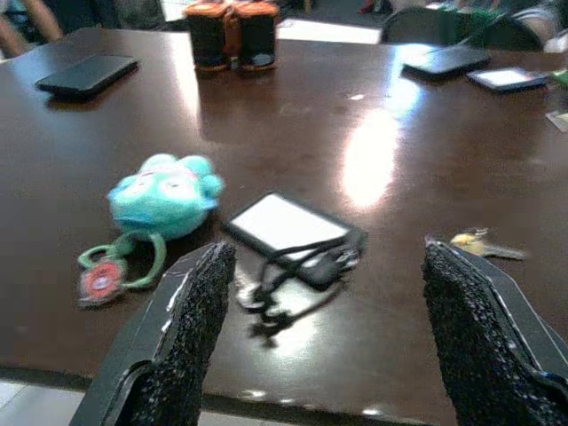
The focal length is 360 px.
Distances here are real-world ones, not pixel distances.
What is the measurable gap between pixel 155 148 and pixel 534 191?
1.269 feet

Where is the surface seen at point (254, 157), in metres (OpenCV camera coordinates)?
(-0.036, -0.055, 0.385)

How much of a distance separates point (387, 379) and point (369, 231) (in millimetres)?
122

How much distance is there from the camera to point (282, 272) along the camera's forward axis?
0.816ft

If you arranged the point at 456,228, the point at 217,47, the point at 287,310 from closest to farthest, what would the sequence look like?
1. the point at 287,310
2. the point at 456,228
3. the point at 217,47

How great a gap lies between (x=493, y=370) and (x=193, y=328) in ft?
0.202

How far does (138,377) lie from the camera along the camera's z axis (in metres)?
0.062

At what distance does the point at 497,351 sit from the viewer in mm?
69

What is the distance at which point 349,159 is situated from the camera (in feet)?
1.257

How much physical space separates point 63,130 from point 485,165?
478mm

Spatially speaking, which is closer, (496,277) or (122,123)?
(496,277)

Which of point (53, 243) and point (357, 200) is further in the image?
point (357, 200)

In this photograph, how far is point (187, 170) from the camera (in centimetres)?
29.0

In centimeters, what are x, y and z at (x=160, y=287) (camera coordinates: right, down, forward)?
(-2.9, 1.8, 8.3)

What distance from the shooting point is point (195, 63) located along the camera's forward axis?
0.585 meters

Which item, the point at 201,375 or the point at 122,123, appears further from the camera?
the point at 122,123

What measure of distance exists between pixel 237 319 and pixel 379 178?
20.1 cm

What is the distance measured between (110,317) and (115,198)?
0.084m

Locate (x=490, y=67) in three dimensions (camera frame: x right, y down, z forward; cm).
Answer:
(34.4, -24.0, 61.2)

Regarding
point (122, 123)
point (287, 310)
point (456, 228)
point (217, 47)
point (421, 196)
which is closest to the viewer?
point (287, 310)

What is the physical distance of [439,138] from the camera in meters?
0.423

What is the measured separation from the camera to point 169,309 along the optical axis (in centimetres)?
7.6

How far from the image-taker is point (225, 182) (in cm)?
34.7
